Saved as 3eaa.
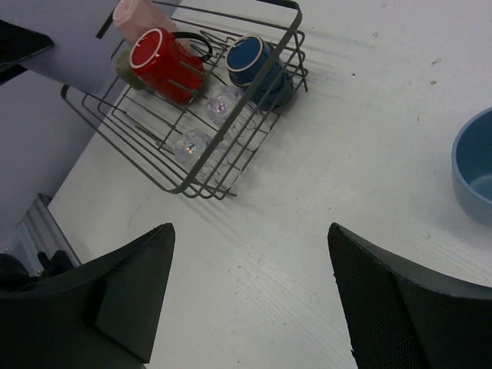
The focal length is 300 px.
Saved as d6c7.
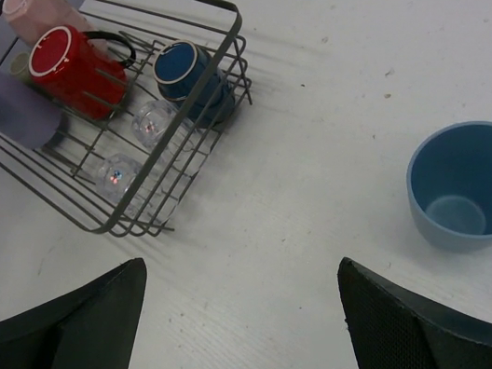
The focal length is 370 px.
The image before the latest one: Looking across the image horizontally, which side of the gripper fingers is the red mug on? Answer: left
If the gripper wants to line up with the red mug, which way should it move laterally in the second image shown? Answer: left
